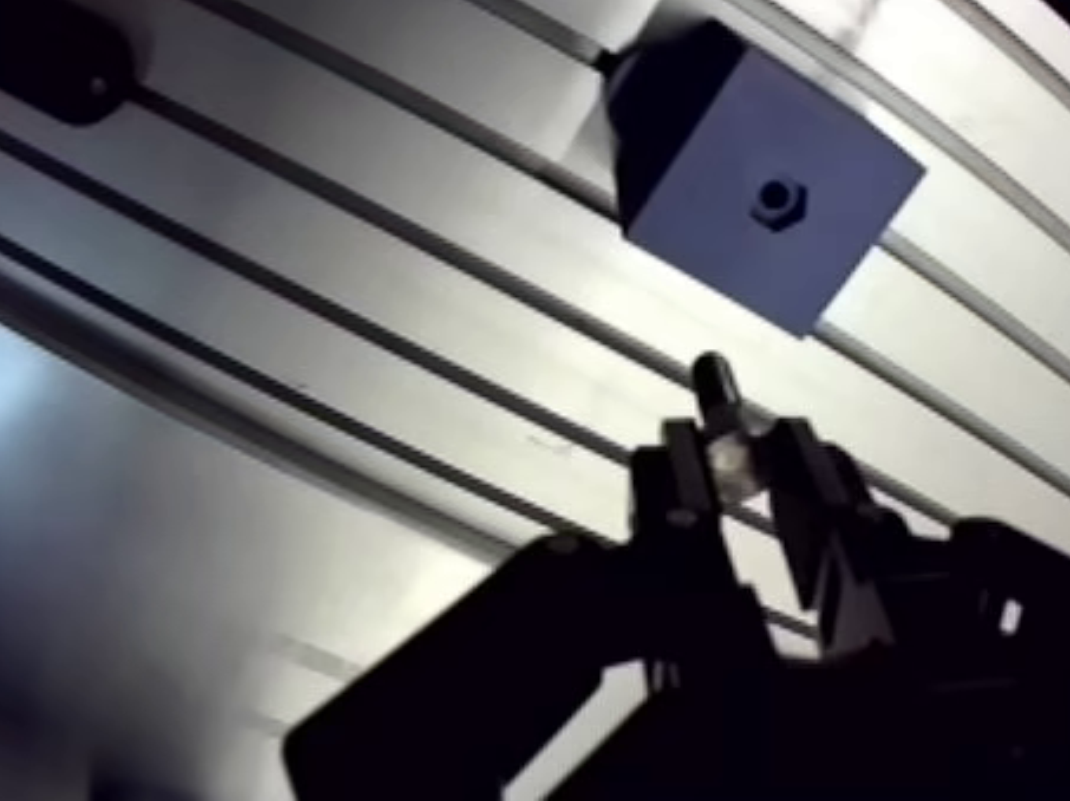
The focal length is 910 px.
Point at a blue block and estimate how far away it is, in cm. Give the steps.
Position in the image: (761, 180)
Edge pixels: (667, 263), (795, 70)
Span in the image = √((795 - 667)² + (263 - 70)²) = 232 px
Real span ≈ 7.6 cm
Depth = focal length · real span / span in the image = 910 · 7.6 / 232 = 29.8 cm
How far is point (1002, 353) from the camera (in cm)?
39.3
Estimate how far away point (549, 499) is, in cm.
43.1
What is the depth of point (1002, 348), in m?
0.39
